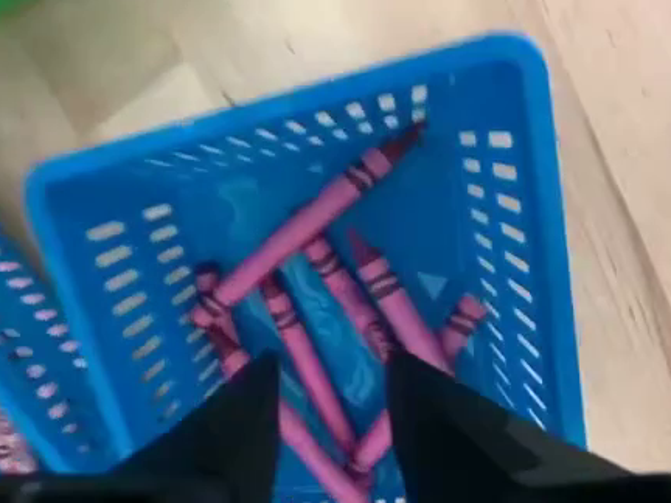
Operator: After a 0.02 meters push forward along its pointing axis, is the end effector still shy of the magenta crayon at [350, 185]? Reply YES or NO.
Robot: YES.
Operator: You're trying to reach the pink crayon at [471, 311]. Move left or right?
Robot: I'm going with right.
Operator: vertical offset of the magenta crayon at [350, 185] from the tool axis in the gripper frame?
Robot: Shift 3.1 centimeters up.
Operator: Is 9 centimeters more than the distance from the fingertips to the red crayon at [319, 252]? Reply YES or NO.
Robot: YES.
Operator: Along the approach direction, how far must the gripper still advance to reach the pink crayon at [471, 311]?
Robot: About 4.7 centimeters, forward only.
